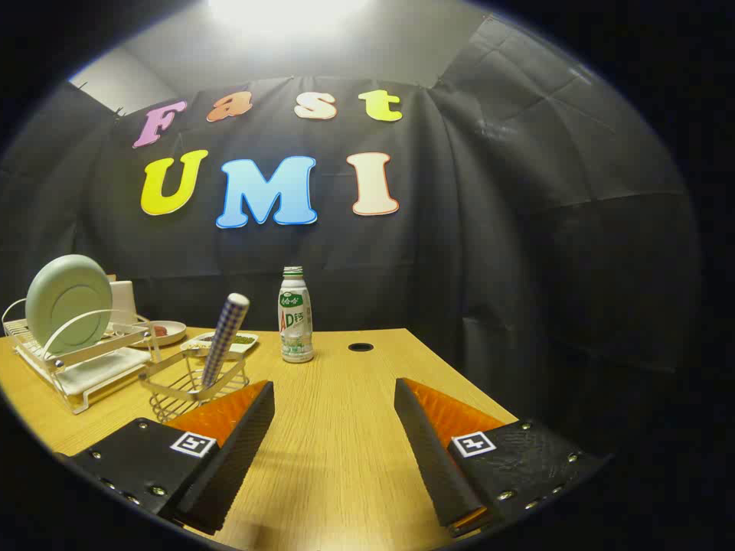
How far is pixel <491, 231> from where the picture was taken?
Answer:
70.7 cm
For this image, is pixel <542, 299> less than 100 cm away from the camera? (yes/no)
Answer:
Yes
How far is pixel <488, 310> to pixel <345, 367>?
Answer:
52.4 cm
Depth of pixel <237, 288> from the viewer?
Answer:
74.0 cm
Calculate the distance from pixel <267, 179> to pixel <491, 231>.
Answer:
77.3 cm
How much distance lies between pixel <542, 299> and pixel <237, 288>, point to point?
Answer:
89.3 cm
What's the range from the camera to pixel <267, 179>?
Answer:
77.5 cm
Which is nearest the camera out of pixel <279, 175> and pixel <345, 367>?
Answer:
Pixel <345, 367>
